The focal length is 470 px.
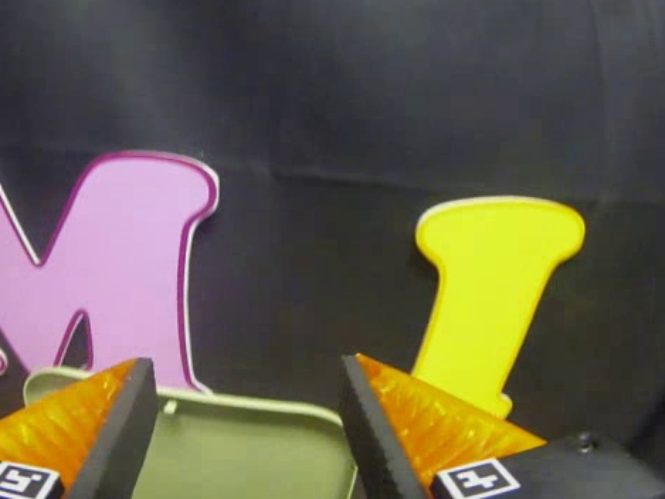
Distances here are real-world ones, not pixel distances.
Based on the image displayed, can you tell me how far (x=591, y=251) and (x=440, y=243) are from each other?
0.158m

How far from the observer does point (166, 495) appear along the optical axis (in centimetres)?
22.1

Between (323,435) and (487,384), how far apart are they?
0.263 metres

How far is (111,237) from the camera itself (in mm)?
345

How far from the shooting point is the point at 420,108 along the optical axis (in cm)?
33.3

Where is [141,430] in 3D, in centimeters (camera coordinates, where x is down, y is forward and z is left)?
(6.5, 11.9, 5.3)

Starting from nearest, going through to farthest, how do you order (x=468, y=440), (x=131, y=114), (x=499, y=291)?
1. (x=468, y=440)
2. (x=131, y=114)
3. (x=499, y=291)

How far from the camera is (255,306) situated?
369 mm

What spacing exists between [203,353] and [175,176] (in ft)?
0.580

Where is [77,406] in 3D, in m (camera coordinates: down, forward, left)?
(0.054, 0.107, 0.067)

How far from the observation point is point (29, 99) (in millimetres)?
312

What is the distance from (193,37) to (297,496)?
0.371 metres

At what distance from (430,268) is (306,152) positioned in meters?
0.144

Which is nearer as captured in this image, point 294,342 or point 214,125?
point 214,125

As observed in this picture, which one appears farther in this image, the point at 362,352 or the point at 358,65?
the point at 362,352

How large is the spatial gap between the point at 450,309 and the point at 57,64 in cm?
41.3

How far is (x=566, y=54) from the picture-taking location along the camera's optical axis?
0.334 meters

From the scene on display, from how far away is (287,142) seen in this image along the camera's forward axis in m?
0.334

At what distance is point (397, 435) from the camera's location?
0.107 metres

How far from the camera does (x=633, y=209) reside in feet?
1.205

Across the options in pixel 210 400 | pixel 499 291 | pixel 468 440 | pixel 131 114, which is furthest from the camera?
pixel 499 291

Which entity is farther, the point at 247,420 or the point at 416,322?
the point at 416,322

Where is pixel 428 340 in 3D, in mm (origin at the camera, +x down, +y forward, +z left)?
(91, 384, -85)
